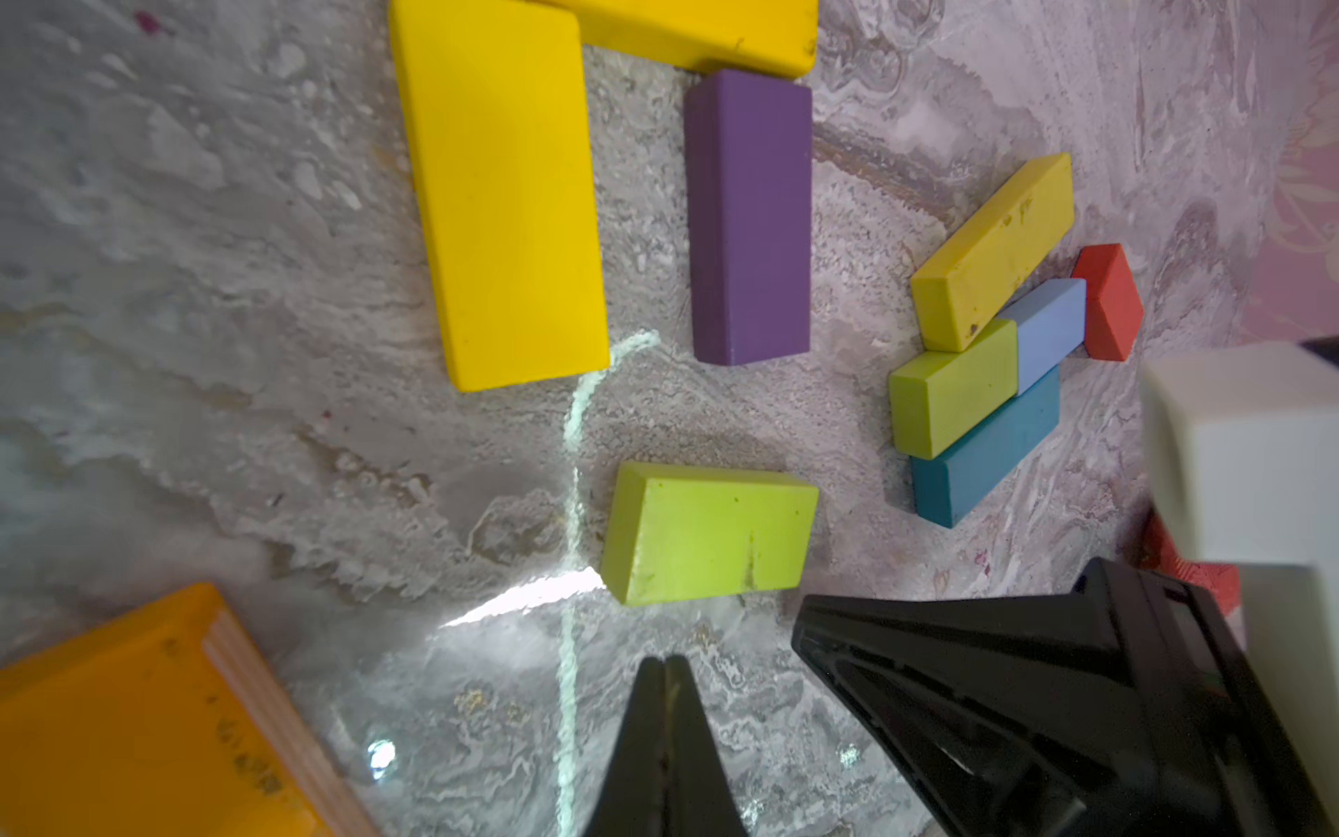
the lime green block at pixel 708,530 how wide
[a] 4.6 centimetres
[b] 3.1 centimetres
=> [b] 3.1 centimetres
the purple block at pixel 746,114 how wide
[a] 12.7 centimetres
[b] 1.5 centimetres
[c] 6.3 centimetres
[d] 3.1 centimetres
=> [d] 3.1 centimetres
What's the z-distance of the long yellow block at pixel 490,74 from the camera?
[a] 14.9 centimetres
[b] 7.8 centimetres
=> [b] 7.8 centimetres
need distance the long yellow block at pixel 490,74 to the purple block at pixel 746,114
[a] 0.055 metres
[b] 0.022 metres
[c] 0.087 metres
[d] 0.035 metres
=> [a] 0.055 metres
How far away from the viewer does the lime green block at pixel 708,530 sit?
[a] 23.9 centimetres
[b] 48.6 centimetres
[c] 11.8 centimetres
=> [c] 11.8 centimetres
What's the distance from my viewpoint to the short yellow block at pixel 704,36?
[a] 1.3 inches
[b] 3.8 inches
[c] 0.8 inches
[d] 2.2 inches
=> [b] 3.8 inches
